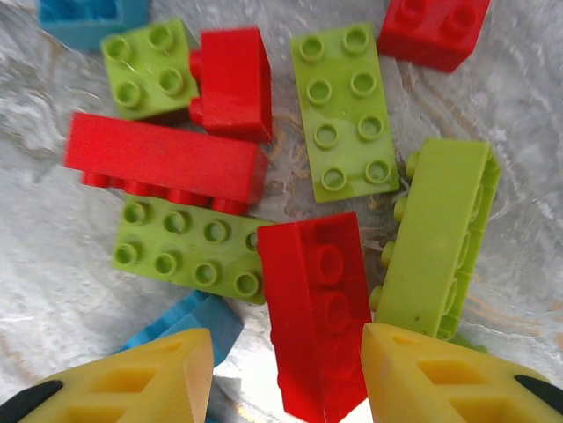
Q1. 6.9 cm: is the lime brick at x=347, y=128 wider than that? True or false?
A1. false

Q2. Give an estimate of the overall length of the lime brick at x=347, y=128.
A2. Best guess, 6.2 cm.

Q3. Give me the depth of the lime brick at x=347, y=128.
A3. 12.7 cm from the camera.

